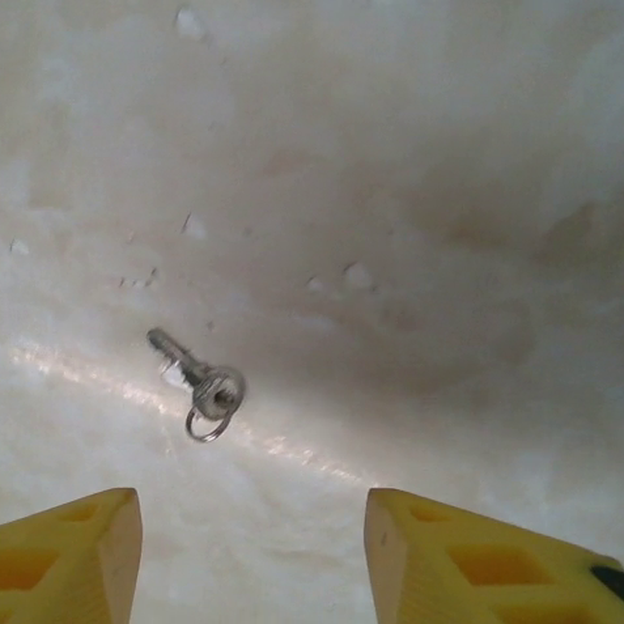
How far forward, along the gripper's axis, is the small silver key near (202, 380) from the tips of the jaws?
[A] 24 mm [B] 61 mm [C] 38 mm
[B]
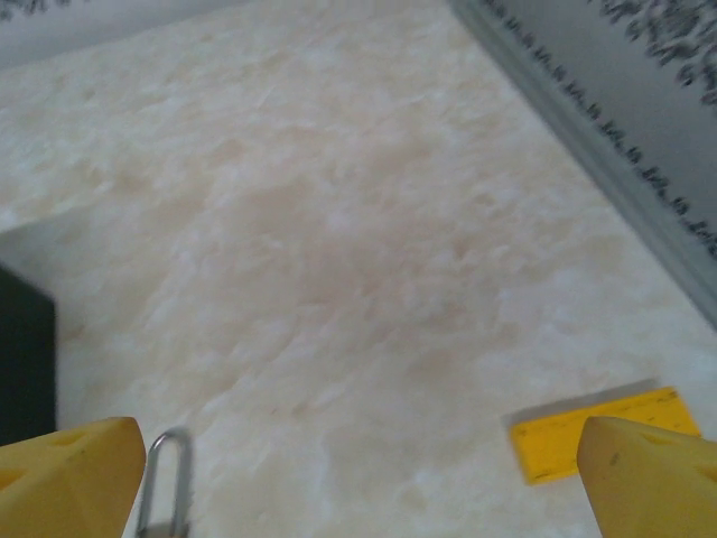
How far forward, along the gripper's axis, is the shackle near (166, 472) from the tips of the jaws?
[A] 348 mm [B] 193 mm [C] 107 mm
[C]
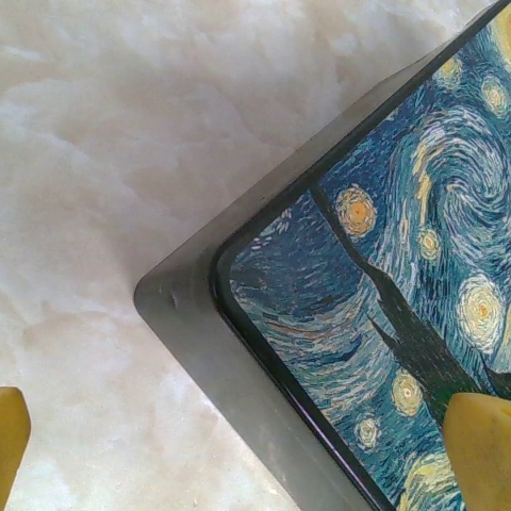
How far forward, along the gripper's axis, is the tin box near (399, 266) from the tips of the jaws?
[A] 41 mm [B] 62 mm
[B]
